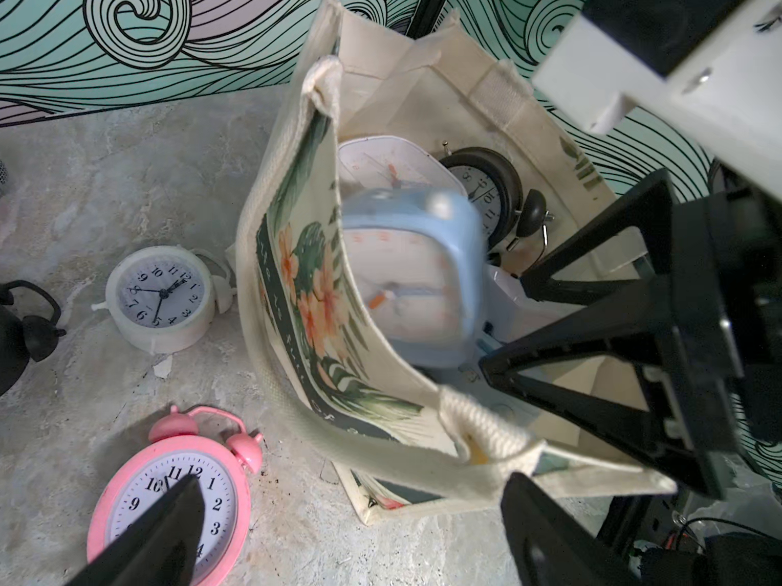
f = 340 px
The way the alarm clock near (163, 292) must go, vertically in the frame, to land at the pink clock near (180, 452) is down.
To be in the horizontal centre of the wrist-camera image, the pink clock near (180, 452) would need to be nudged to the right.
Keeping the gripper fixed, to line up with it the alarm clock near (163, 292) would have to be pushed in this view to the right.
